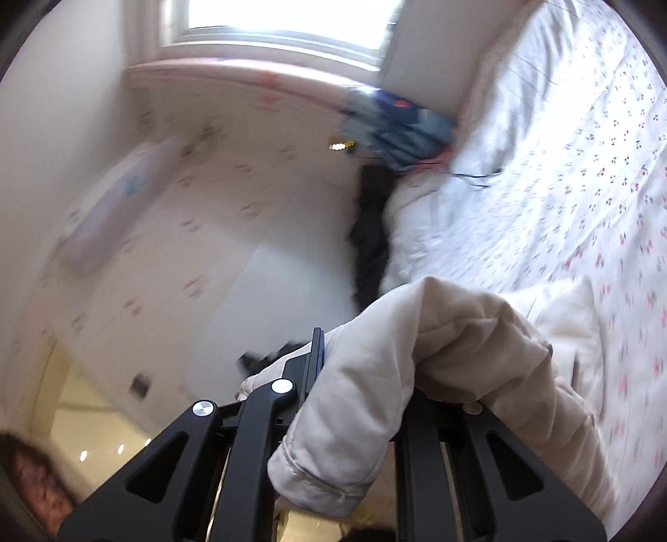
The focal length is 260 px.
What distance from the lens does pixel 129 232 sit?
44.20 inches

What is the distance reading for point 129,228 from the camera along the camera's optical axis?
3.689ft

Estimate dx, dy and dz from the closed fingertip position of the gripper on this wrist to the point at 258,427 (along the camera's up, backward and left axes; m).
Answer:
(-0.008, 0.065, 0.023)

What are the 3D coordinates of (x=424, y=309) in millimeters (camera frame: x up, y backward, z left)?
(-10, -73, -27)

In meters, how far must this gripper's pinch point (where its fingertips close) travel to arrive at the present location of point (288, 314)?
1.053

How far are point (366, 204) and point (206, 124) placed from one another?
44.30 inches

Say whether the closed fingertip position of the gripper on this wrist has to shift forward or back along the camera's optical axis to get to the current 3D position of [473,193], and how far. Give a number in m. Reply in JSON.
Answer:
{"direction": "forward", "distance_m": 0.533}

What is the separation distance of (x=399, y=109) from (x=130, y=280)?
1.459 m

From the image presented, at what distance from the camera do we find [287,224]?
4.448 ft

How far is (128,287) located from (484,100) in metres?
1.703

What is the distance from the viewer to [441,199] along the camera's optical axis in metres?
0.830

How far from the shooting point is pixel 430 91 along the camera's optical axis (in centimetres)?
78.8

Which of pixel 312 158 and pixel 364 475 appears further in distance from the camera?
pixel 312 158

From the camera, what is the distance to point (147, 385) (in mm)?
857

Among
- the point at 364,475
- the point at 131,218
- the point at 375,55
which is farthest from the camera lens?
the point at 131,218

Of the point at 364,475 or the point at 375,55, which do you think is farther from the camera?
the point at 375,55

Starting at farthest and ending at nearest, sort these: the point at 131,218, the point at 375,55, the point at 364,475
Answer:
the point at 131,218 → the point at 375,55 → the point at 364,475

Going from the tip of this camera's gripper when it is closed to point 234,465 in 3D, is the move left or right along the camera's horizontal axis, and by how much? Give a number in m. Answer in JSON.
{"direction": "left", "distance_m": 0.026}

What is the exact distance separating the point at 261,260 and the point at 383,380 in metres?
1.233

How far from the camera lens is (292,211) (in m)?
1.397

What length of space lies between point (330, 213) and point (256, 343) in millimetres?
805

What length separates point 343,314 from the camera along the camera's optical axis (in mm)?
1213

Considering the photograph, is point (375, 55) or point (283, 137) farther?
point (283, 137)

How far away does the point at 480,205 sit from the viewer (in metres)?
0.609

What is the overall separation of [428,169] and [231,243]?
986mm

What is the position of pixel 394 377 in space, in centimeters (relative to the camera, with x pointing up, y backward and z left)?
(-2.7, -6.3, -1.6)

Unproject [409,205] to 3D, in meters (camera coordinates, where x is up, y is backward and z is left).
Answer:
(0.275, -0.970, -0.303)
